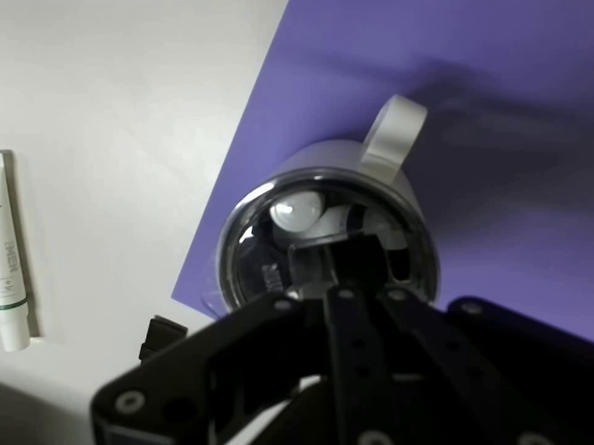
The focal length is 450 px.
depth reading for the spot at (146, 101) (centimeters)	27.0
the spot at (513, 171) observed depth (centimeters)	24.9
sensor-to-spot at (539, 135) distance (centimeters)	24.2
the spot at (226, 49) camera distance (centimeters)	25.4
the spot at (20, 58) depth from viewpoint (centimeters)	27.4
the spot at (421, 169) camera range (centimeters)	25.5
